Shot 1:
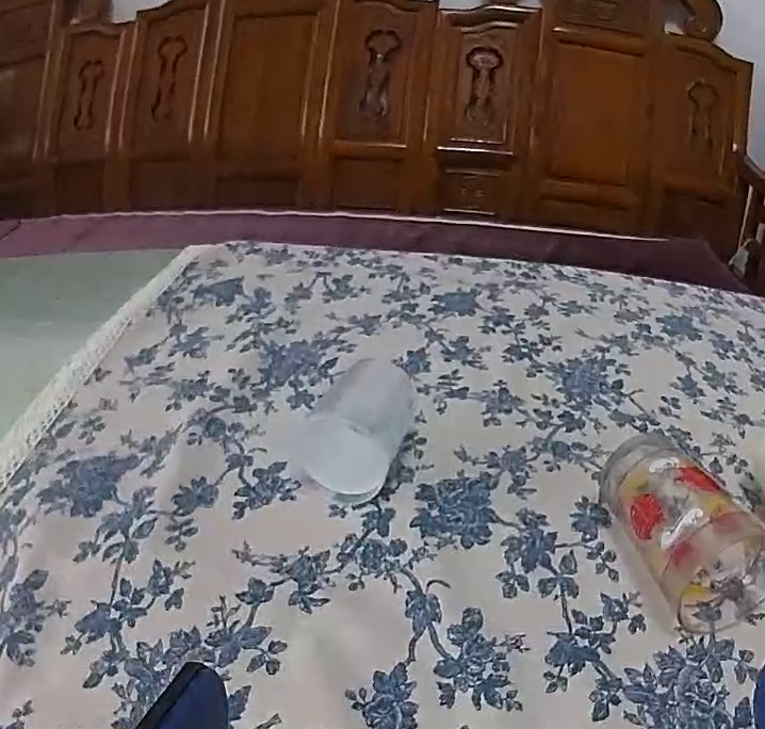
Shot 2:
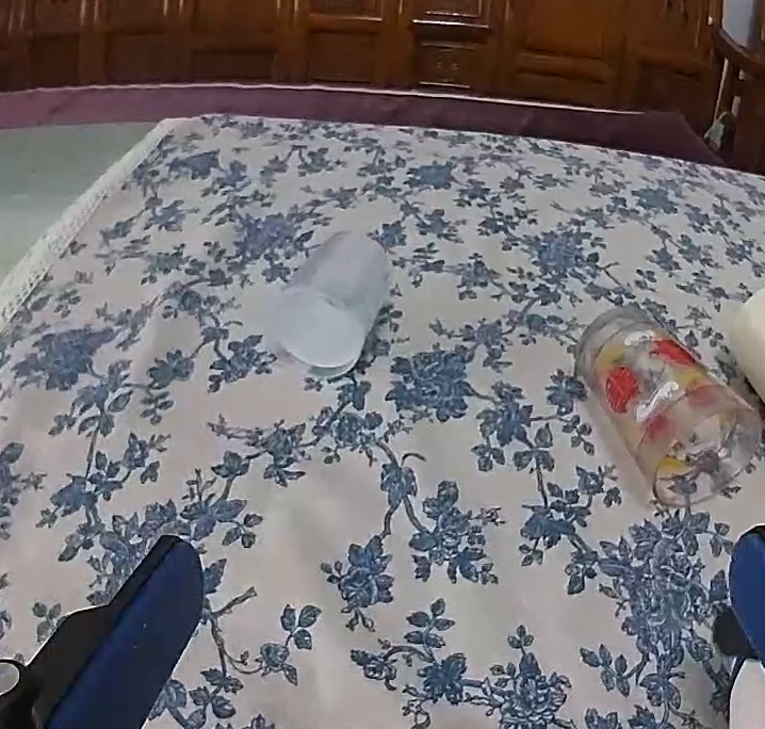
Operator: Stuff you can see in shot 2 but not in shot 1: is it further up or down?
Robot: Down
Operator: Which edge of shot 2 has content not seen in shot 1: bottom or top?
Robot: Bottom
